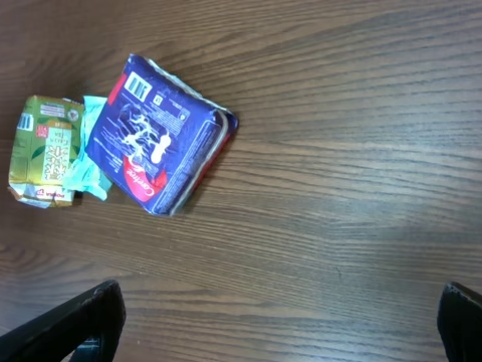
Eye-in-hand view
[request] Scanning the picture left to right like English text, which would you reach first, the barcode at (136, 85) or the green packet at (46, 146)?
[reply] the green packet
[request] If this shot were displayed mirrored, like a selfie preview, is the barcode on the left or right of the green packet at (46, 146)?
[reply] left
